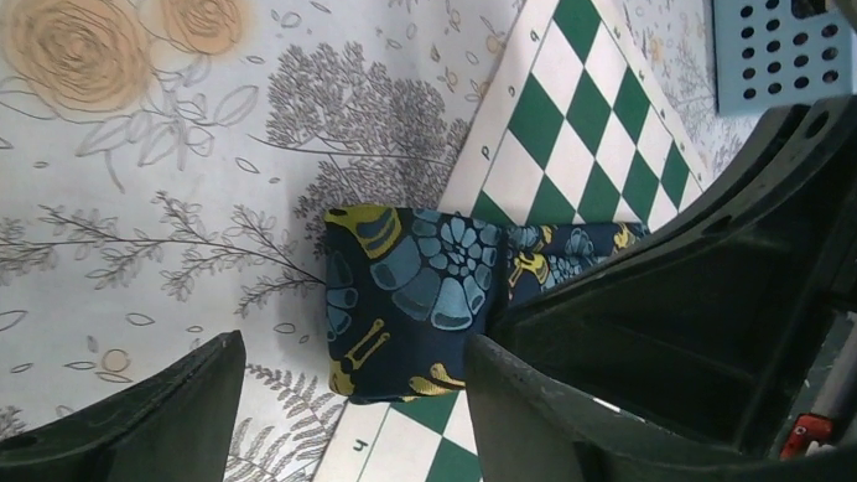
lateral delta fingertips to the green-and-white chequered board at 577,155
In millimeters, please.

Right: 127 mm.

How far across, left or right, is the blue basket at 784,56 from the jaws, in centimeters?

Right: 30.6 cm.

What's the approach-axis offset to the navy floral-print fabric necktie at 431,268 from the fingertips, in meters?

About 0.034 m.

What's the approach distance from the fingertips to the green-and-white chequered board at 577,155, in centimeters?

About 16.8 cm.

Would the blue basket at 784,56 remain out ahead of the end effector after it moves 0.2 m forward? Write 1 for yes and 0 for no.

1

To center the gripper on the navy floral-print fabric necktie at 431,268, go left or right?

Right.

